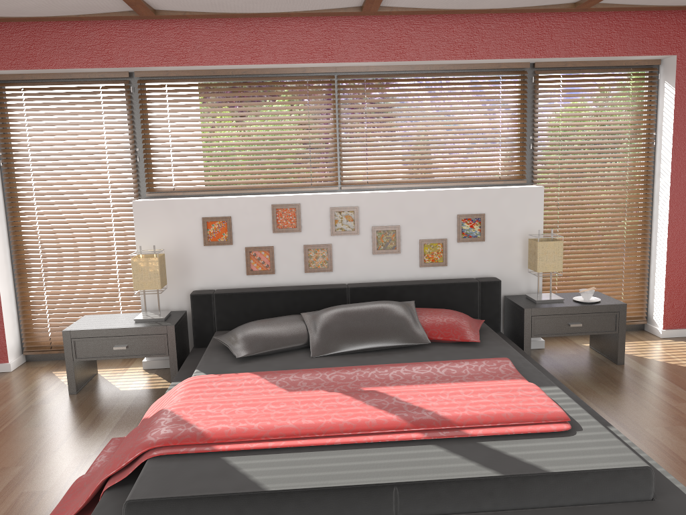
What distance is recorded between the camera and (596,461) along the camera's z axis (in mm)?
2148

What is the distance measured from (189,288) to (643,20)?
12.3 ft

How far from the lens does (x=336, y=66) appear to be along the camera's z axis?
426 centimetres

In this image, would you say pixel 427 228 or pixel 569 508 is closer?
pixel 569 508

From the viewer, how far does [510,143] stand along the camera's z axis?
4484 millimetres

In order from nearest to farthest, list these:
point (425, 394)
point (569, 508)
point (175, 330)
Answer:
point (569, 508) → point (425, 394) → point (175, 330)

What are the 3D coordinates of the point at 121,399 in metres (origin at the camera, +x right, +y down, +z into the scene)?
(-1.38, 0.88, 3.69)

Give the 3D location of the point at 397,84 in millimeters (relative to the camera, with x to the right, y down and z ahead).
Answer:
(401, -1266, 4361)

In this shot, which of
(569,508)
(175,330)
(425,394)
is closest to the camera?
(569,508)

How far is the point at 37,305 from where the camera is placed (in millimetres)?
4489

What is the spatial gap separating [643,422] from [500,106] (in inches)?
96.7

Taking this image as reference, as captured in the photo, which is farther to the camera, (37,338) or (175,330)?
(37,338)

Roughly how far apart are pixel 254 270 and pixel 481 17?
2.38m

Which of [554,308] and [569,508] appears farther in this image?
[554,308]

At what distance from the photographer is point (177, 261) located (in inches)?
164

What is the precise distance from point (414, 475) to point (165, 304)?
2.64 meters

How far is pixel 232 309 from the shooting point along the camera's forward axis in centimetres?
406

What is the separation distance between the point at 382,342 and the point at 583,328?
4.83 ft

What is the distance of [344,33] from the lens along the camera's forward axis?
411 centimetres

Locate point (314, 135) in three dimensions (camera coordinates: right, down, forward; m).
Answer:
(-0.21, -0.90, 4.38)

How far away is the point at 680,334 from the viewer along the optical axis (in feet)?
15.0

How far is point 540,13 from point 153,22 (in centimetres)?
267

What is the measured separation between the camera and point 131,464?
2364 millimetres
